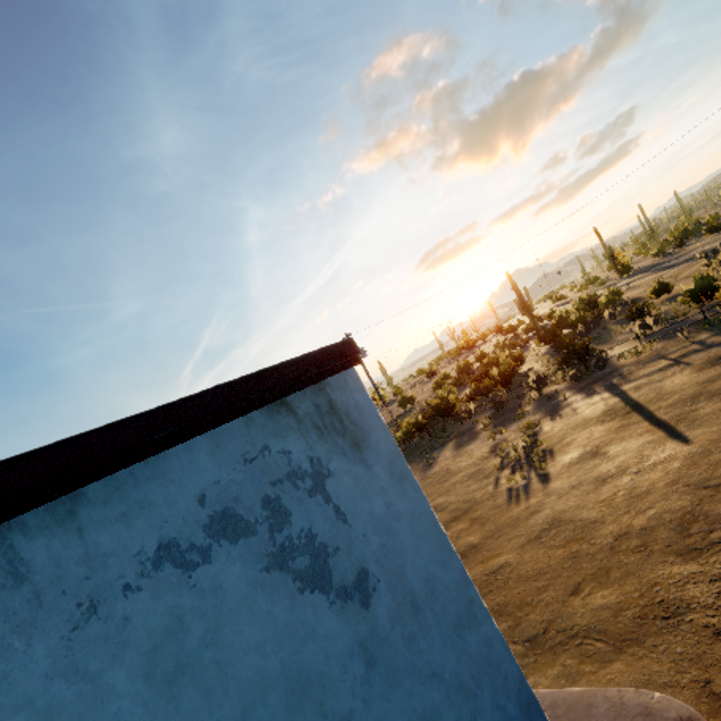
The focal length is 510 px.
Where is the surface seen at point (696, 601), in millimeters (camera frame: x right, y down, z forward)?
(4467, 3220, 6220)

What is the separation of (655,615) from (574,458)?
8039 mm

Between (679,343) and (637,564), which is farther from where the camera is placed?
(679,343)

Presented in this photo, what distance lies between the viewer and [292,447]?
393 cm

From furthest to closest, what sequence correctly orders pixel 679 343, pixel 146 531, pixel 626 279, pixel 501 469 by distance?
pixel 626 279, pixel 679 343, pixel 501 469, pixel 146 531

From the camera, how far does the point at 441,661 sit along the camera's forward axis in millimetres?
3987

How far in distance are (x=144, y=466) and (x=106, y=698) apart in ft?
3.96

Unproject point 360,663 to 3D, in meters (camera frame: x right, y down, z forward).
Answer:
(0.00, 2.19, 3.47)

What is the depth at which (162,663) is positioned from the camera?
2.66 meters

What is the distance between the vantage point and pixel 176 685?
105 inches

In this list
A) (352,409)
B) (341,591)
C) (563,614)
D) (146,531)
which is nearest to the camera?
(146,531)

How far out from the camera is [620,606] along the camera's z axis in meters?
6.94

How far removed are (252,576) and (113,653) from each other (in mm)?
890

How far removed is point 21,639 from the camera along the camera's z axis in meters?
2.34

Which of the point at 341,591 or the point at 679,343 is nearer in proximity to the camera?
the point at 341,591

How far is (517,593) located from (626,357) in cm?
1773

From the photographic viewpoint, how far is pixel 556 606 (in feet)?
25.5

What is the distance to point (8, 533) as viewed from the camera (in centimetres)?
250

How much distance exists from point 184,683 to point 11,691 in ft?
2.62

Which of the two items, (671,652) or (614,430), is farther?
(614,430)

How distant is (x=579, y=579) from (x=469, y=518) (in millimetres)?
5940

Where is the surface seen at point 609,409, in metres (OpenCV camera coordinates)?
(8.66, 1.78, 17.01)

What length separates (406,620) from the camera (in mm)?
3930
